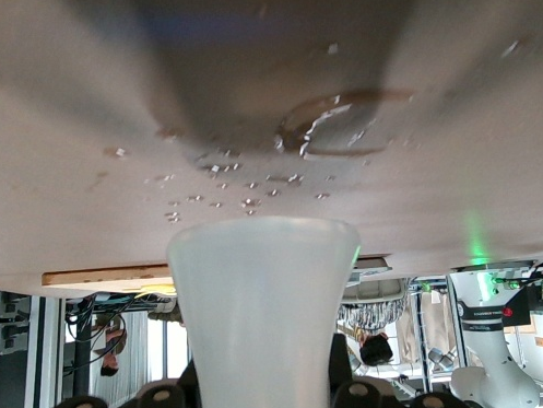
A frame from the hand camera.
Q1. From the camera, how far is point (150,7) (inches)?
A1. Roughly 3.3 in.

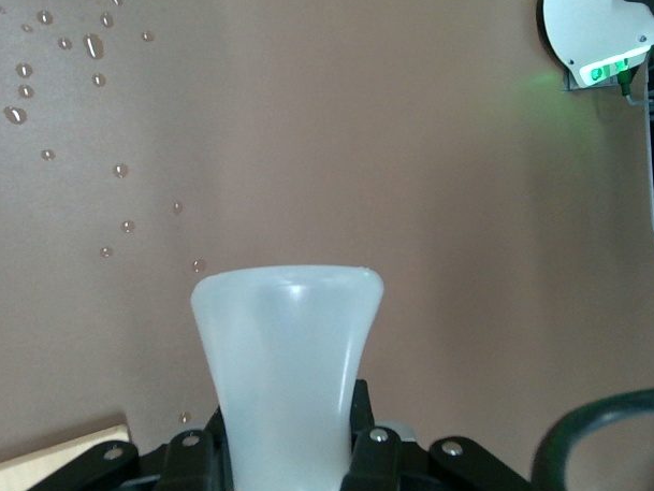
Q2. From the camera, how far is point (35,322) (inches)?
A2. Roughly 12.5 in.

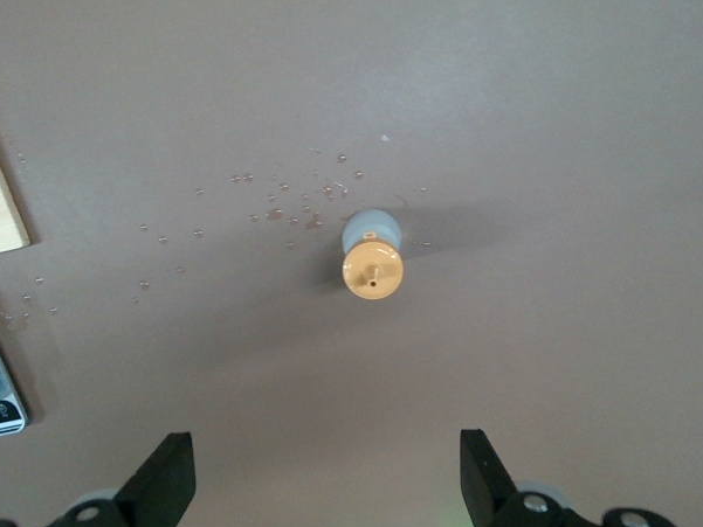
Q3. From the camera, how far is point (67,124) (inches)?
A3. Roughly 21.0 in.

